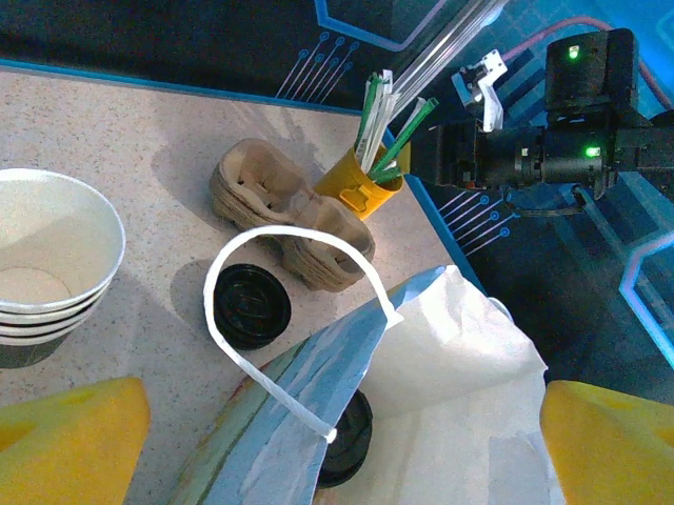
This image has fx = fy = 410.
The left/right gap between the gripper fingers and the black lid at (252, 305) measures 0.099 metres to the left.
Measured from the camera, the black lid at (252, 305) is 0.444 metres away.
